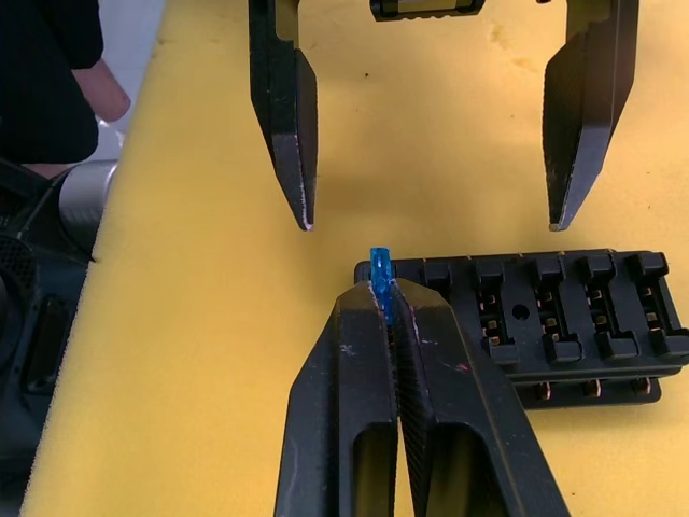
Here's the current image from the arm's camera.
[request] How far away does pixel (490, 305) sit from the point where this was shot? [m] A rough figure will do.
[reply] 0.13
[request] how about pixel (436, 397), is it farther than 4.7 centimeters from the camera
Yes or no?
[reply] Yes
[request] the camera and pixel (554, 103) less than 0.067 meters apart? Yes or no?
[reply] No
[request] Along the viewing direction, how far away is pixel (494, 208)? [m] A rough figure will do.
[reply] 0.16
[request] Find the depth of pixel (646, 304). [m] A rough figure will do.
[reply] 0.13
